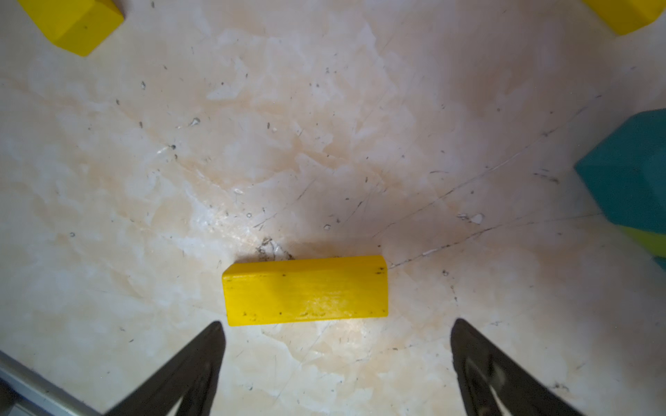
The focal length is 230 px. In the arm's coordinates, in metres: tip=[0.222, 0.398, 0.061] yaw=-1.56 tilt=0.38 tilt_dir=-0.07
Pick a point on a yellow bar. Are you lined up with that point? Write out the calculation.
Yellow bar: pixel (295, 291)
Spot straight below the gripper: (333, 297)
Gap right in the picture ≈ -0.022 m
Gap up in the picture ≈ 0.003 m
Picture right, in the arm's axes = (cos(yaw), sin(yaw)) = (cos(-1.56), sin(-1.56)) = (0.011, -1.000)
Picture up, in the arm's axes = (-sin(yaw), cos(yaw)) = (1.000, 0.011)
Move = gap right × picture right + gap up × picture up = -0.022 × (0.011, -1.000) + 0.003 × (1.000, 0.011) = (0.003, 0.022) m
New position = tip + move = (0.222, 0.398) + (0.003, 0.022) = (0.225, 0.420) m
Length of the move = √(0.003² + 0.022²) = 0.022 m
Lined up (within 0.02 m)? 0.022 ≥ 0.02, so no
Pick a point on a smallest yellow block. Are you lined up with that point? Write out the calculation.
Smallest yellow block: pixel (75, 23)
Spot straight below the gripper: (333, 297)
Gap right in the picture ≈ -0.121 m
Gap up in the picture ≈ 0.125 m
Picture right, in the arm's axes = (cos(yaw), sin(yaw)) = (cos(-1.56), sin(-1.56)) = (0.011, -1.000)
Picture up, in the arm's axes = (-sin(yaw), cos(yaw)) = (1.000, 0.011)
Move = gap right × picture right + gap up × picture up = -0.121 × (0.011, -1.000) + 0.125 × (1.000, 0.011) = (0.124, 0.122) m
New position = tip + move = (0.222, 0.398) + (0.124, 0.122) = (0.346, 0.520) m
Length of the move = √(0.124² + 0.122²) = 0.174 m
Lined up (within 0.02 m)? 0.174 ≥ 0.02, so no
